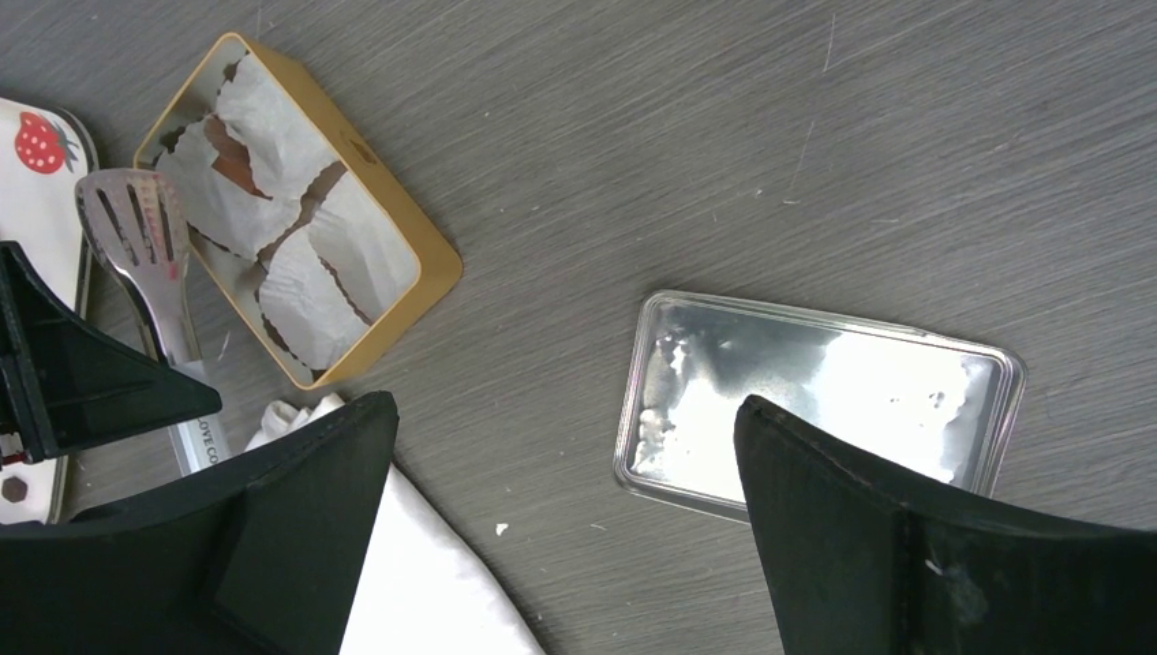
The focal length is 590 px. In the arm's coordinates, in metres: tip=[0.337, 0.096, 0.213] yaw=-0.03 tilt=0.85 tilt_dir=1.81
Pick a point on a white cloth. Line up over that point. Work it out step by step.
White cloth: pixel (431, 603)
Going straight down, the gripper lands at: (663, 343)
Gap right in the picture ≈ -0.144 m
Gap up in the picture ≈ -0.170 m
Picture right, in the arm's axes = (cos(yaw), sin(yaw)) = (cos(-0.03), sin(-0.03)) = (1.000, -0.030)
Picture up, in the arm's axes = (-sin(yaw), cos(yaw)) = (0.030, 1.000)
Move = gap right × picture right + gap up × picture up = -0.144 × (1.000, -0.030) + (-0.170) × (0.030, 1.000) = (-0.149, -0.166) m
Target = tip + move = (0.337, 0.096) + (-0.149, -0.166) = (0.188, -0.070) m
Distance to move = √((-0.149)² + (-0.166)²) = 0.223 m
Lined up already (within 0.02 m)? 0.223 ≥ 0.02, so no
